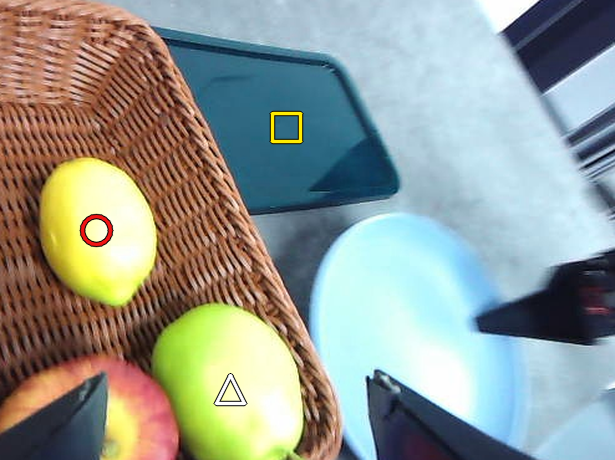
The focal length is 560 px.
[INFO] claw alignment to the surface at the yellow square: Right: 4 cm; up: 2 cm.
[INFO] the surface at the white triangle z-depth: 25 cm.
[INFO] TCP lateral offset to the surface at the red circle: Left: 7 cm.
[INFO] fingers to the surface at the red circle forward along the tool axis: 15 cm.
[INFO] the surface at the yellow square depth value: 50 cm.
